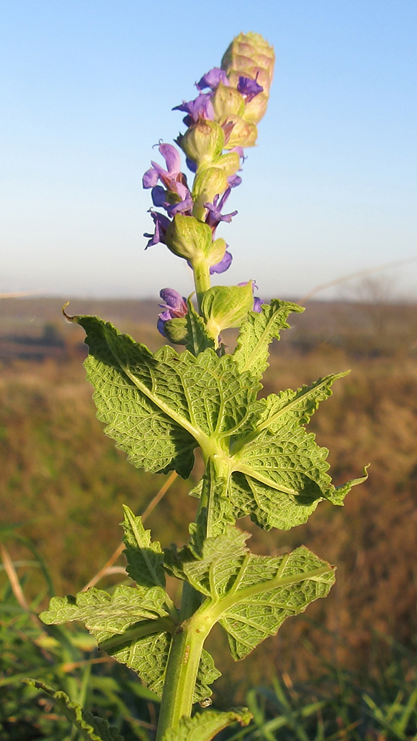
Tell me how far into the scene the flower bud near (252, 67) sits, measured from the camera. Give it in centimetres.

23.1

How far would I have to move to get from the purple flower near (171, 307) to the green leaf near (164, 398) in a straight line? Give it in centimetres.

3.1

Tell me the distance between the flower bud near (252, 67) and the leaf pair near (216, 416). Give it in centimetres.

9.5

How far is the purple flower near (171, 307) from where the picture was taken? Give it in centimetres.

22.0

